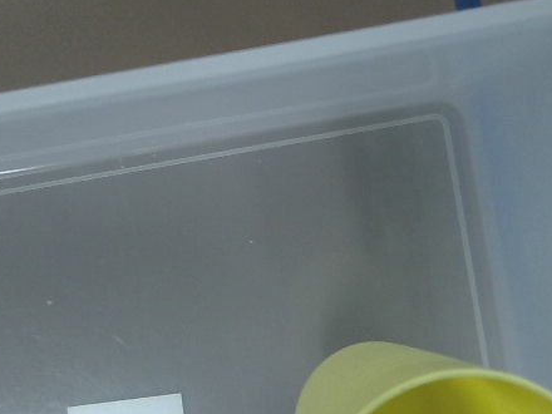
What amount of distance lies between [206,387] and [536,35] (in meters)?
0.170

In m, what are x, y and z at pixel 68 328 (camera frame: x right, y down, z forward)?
(-0.081, 0.047, 0.230)

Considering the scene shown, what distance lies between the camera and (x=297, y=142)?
22.8 cm

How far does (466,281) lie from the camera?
232 millimetres

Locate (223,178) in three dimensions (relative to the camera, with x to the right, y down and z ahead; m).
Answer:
(-0.020, -0.011, 0.228)

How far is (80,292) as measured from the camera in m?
0.229

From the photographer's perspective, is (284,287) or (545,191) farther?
(284,287)

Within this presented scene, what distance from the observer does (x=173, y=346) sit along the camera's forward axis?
0.231 metres

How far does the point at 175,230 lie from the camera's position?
0.749 feet

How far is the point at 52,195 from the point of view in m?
0.227

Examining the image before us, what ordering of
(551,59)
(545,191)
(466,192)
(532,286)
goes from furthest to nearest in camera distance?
(466,192)
(532,286)
(545,191)
(551,59)

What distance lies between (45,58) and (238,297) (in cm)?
12.1

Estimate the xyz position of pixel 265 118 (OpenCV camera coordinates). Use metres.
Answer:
(-0.004, -0.035, 0.226)

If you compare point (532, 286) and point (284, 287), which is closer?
point (532, 286)

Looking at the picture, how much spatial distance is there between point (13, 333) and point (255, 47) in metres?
0.147

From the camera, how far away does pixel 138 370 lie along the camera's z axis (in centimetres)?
23.1

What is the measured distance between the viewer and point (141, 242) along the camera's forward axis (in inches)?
8.99

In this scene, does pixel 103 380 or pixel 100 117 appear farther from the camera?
pixel 103 380

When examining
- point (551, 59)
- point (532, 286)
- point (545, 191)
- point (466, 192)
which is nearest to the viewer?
point (551, 59)

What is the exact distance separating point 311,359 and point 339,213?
0.058m

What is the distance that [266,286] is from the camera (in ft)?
0.755

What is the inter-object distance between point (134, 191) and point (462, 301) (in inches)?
5.32
